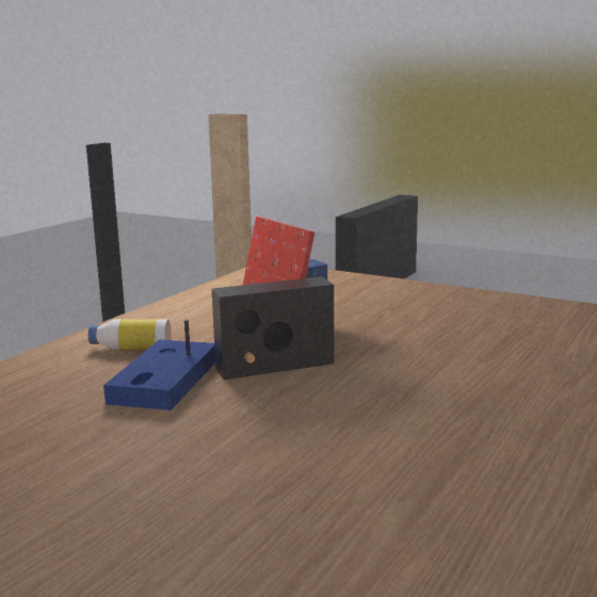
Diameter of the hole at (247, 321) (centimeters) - 3.7cm
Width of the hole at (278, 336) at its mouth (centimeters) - 4.6cm
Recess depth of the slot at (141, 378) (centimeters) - 1.0cm
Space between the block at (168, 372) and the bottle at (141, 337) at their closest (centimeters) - 0.9cm
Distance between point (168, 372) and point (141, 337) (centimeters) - 16.3cm
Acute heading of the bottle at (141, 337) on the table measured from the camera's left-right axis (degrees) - 2 deg
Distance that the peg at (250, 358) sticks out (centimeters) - 1.1cm
